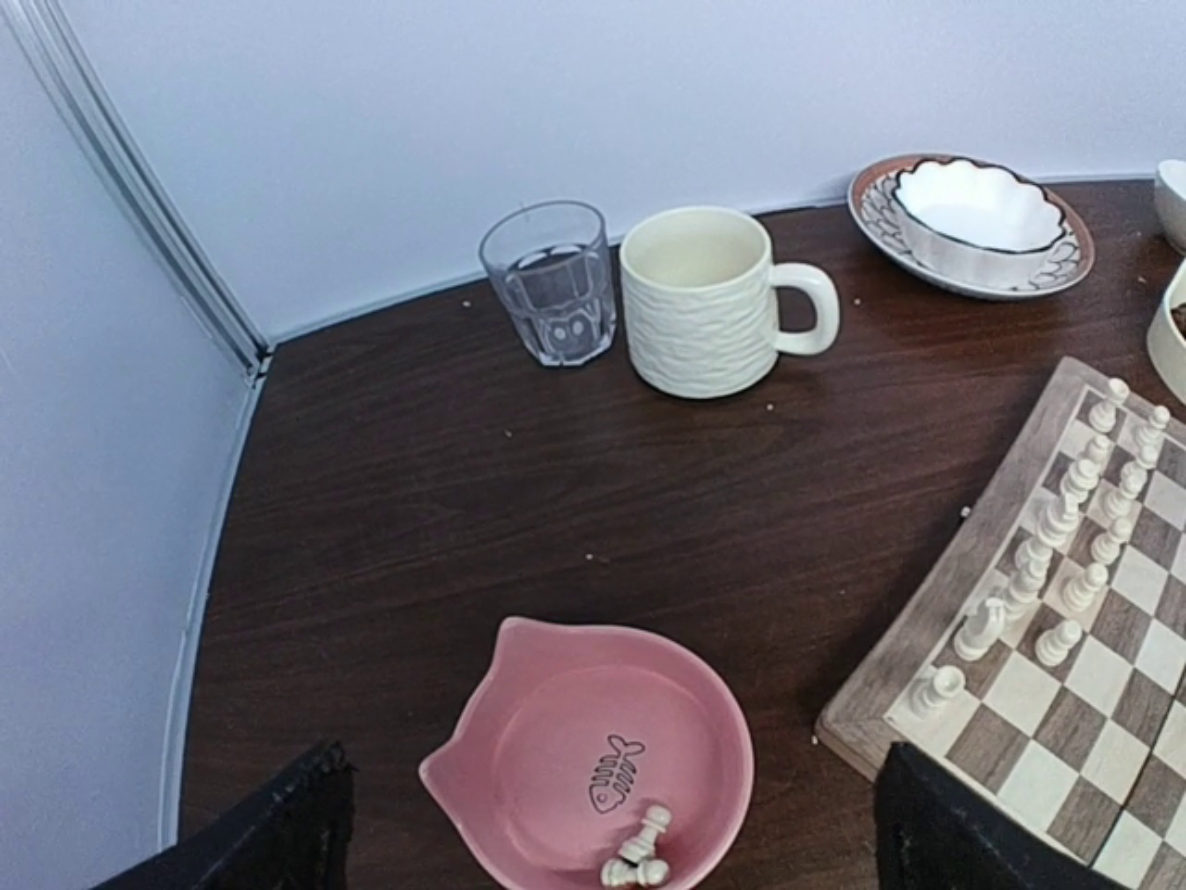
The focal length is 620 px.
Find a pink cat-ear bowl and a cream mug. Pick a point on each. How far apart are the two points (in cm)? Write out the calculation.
Pink cat-ear bowl: pixel (590, 724), depth ≈ 27.3 cm
Cream mug: pixel (727, 332), depth ≈ 34.7 cm
Difference in the image plane ≈ 20.9 cm
Depth difference = 34.7 − 27.3 = 7.4 cm
Straight-line distance = √(difference in the image plane² + depth difference²) = √(20.9² + 7.4²) = 22.2 cm
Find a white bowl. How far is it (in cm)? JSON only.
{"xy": [977, 223], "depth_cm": 42.7}
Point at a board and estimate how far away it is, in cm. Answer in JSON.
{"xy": [1072, 746], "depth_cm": 20.2}
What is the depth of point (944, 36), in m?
0.399
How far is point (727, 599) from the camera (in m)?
0.307
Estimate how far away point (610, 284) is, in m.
0.404
